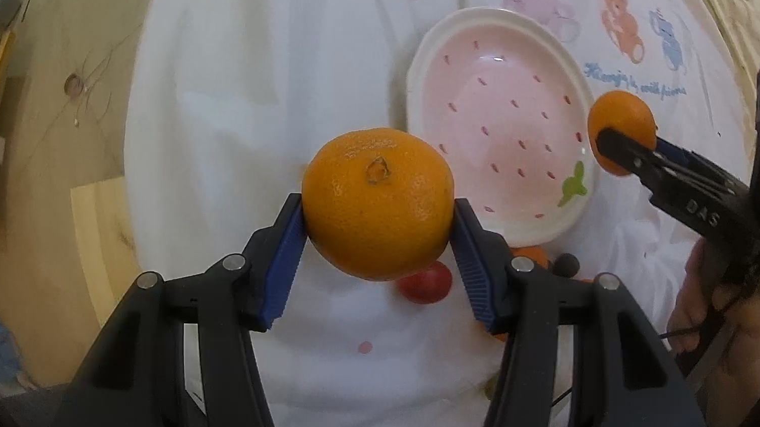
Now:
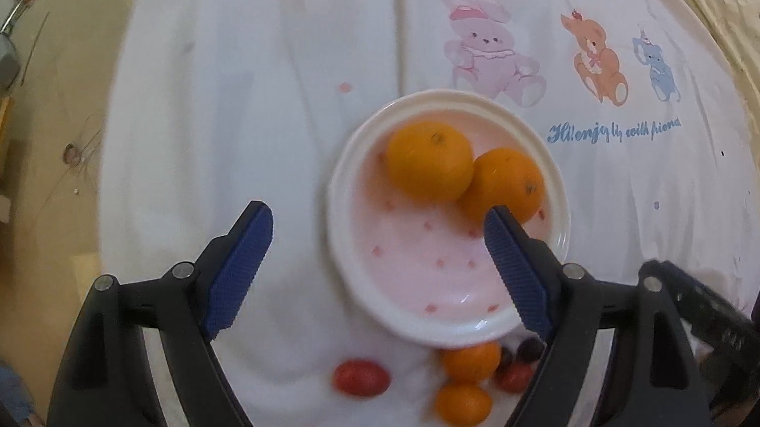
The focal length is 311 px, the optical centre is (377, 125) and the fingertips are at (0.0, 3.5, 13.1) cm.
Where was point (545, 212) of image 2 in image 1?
[581, 135]
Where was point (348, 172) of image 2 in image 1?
[423, 66]
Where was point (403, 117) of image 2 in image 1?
[468, 26]
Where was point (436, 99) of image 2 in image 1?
[496, 16]
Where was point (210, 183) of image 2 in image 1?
[287, 60]
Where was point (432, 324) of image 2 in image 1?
[493, 222]
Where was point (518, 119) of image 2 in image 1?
[561, 48]
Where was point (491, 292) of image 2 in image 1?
[537, 202]
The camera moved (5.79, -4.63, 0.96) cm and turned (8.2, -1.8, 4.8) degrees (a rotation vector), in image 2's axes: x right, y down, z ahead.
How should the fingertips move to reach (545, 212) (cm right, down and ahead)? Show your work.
Match in image 1: (581, 135)
Lens distortion: too large to triangulate
Depth ~ 23.3 cm
Right of the camera ~ 14.4 cm
Down from the camera ~ 7.6 cm
Offset = (right, down, depth) - fingertips = (14.4, 7.6, 23.3) - (0.0, 3.5, 13.1) = (14.4, 4.1, 10.2) cm
Would the fingertips close on that exact spot? no
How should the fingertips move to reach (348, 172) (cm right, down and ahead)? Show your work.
Match in image 1: (423, 66)
Lens distortion: small
With the camera's turn undone = (423, 66) rotated by (-8.2, 1.8, -4.8) degrees = (429, 107)
Shift in x = 429 - 348 = 81 px
Pixels from centre = 429 - 377 = 52 px
Depth = (focal length * move right - pixels from centre * move ahead) / shift = (311 * 5.79 - 52 * 0.96) / 81 = (1800.69 - 49.92) / 81 = 1750.77 / 81 = 21.6 cm
Right of the camera = (x - centre x) * depth / focal length = (348 - 377) * 21.6 / 311 = -2.0 cm
Down from the camera = (y - centre y) * depth / focal length = (172 - 125) * 21.6 / 311 = 3.3 cm
Offset = (right, down, depth) - fingertips = (-2.0, 3.3, 21.6) - (0.0, 3.5, 13.1) = (-2.0, -0.2, 8.5) cm
Would the fingertips close on that exact spot? no
